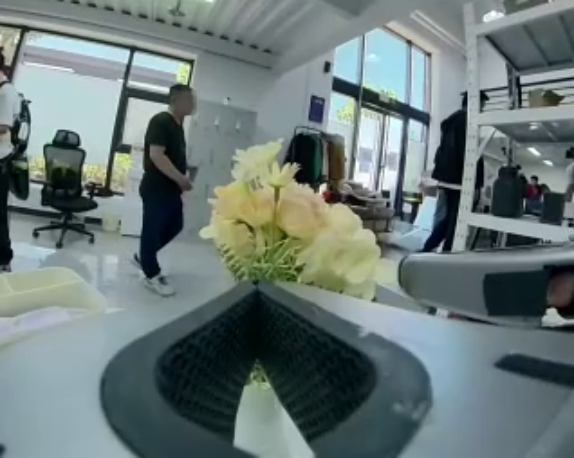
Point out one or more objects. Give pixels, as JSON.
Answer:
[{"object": "white vase", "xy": [262, 421]}]

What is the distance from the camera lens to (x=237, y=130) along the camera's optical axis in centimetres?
325.8

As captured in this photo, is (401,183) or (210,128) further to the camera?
(401,183)

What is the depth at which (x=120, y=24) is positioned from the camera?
7.907 feet

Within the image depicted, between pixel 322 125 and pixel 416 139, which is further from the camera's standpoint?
pixel 416 139

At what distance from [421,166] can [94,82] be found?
6668 mm

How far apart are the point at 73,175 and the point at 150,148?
158.6 cm

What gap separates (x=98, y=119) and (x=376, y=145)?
16.491 feet

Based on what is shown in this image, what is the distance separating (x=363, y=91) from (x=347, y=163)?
1.515 m

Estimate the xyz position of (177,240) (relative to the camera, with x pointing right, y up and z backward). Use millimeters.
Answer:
(-1330, -185, -3246)

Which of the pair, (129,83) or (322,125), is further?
(322,125)

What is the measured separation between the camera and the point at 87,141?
2.945 m

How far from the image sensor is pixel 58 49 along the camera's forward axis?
93.12 inches

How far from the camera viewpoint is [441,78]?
584.8 cm

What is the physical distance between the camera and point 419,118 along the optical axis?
5730 mm

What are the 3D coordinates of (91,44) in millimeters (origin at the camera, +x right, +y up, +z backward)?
(-2711, 2418, -2558)

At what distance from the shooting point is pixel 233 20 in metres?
2.653

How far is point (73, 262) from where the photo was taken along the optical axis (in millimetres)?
1985
